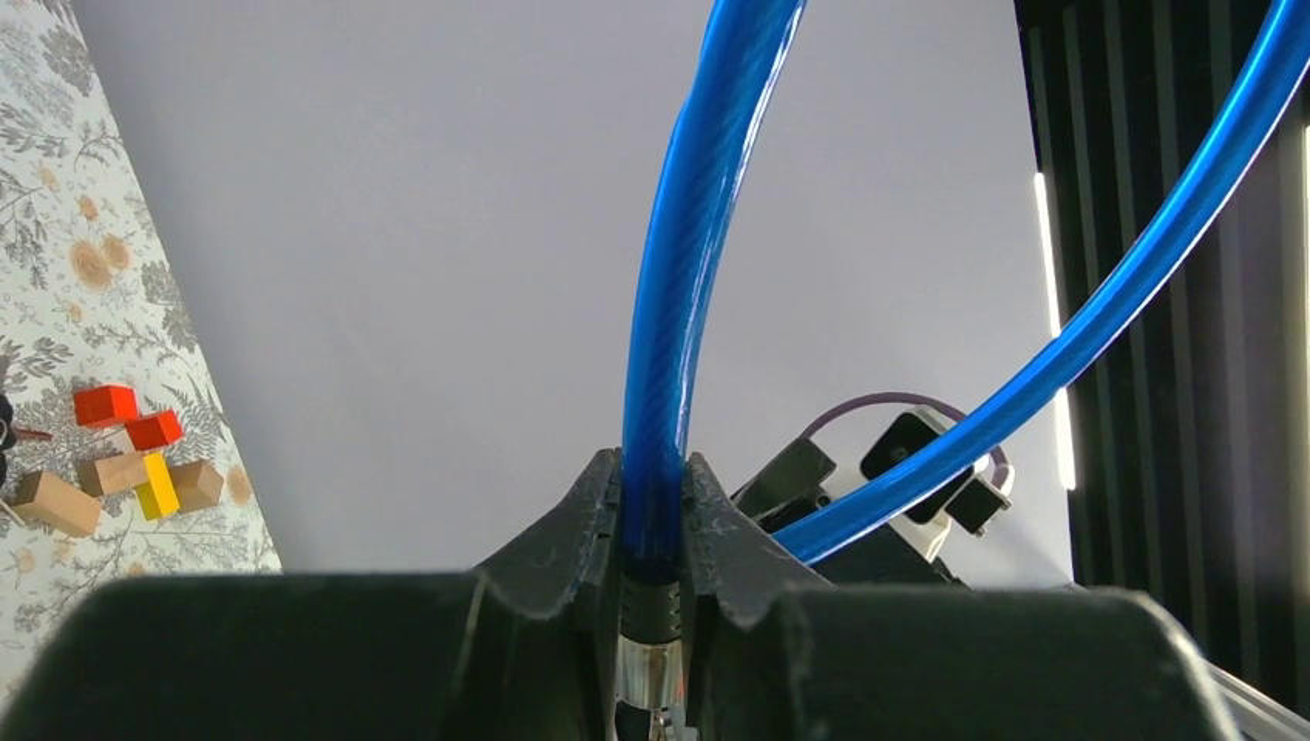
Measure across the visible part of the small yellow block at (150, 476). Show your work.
Actual span ≈ 5.0 cm
Edges: (143, 455), (163, 515)
Span in the image = sqrt((163 - 143)^2 + (515 - 455)^2) = 63 px
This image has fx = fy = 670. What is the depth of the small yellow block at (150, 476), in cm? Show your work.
Depth = focal length * actual span / span in the image = 670 * 5.0 / 63 = 53.2 cm
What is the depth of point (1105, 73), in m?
2.037
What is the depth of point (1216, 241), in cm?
181.0
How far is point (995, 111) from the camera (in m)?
0.754
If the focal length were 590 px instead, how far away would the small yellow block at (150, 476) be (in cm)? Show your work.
Depth = focal length * actual span / span in the image = 590 * 5.0 / 63 = 46.8 cm
